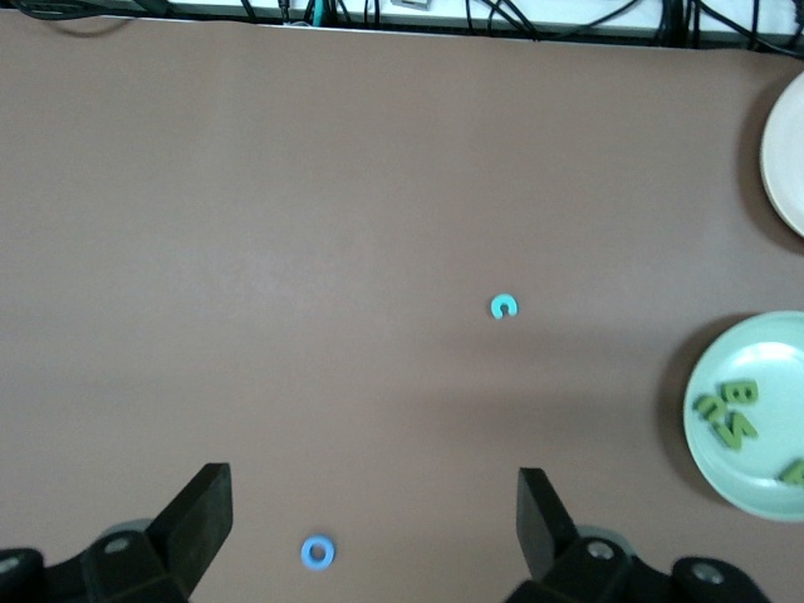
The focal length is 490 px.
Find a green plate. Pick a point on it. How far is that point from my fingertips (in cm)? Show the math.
Where the fingertips would meet: at (375, 491), depth ~ 16.4 cm
Green plate: at (746, 442), depth ~ 48.1 cm
Forward = object depth - fingertip depth = 48.1 - 16.4 = 31.7 cm
Right of the fingertips ~ 35.0 cm
Down from the fingertips ~ 7.3 cm
Total distance = sqrt(forward**2 + right**2 + down**2) = sqrt(31.7**2 + 35.0**2 + 7.3**2) = 47.8 cm
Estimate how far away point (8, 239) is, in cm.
49.8
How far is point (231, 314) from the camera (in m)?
0.494
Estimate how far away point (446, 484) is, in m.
0.491
